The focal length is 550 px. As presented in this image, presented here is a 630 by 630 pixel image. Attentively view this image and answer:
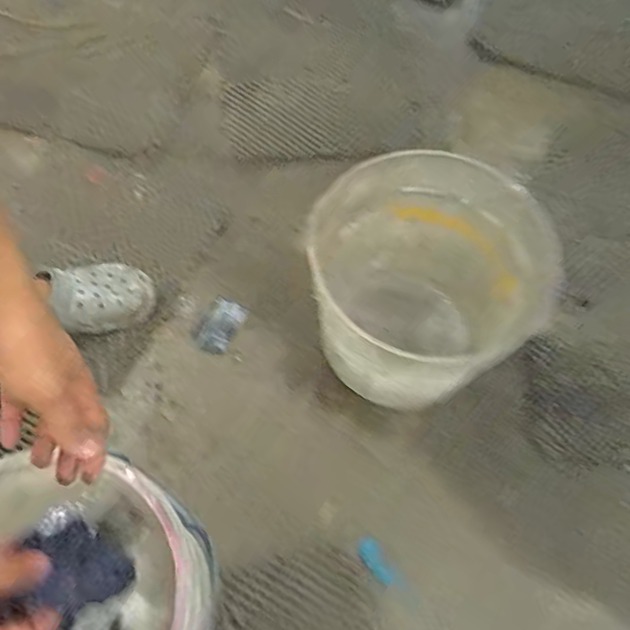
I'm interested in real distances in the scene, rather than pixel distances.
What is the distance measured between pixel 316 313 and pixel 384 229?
0.627ft

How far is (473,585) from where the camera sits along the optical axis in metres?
0.794

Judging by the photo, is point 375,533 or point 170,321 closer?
point 375,533

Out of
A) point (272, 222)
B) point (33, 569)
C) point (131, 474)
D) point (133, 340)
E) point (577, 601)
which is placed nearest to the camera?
point (33, 569)

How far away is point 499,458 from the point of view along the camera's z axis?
89.3cm

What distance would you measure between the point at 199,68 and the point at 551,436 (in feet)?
3.452

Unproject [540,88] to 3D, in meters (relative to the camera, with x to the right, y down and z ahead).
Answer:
(0.497, -0.500, 1.210)

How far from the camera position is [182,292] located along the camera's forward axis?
0.993 metres

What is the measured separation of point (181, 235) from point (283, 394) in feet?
1.220

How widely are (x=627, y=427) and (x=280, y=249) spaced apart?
2.206 ft

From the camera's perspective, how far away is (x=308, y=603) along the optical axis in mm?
787

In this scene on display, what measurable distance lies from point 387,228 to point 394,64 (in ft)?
1.875

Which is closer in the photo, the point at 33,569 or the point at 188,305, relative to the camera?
the point at 33,569

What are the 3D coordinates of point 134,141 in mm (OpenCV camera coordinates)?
(-372, -359, 1133)

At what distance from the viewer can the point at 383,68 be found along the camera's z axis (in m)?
1.326

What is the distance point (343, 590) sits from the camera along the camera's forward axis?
0.793m

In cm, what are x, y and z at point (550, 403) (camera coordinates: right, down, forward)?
(40.3, 15.2, 93.6)

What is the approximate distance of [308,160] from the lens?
1.114 metres

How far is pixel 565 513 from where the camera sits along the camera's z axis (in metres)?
0.859

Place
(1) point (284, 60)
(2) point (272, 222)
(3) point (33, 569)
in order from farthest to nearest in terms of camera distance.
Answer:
(1) point (284, 60) → (2) point (272, 222) → (3) point (33, 569)

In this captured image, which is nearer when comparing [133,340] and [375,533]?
[375,533]

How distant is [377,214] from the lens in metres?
0.949

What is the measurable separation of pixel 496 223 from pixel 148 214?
2.121 feet
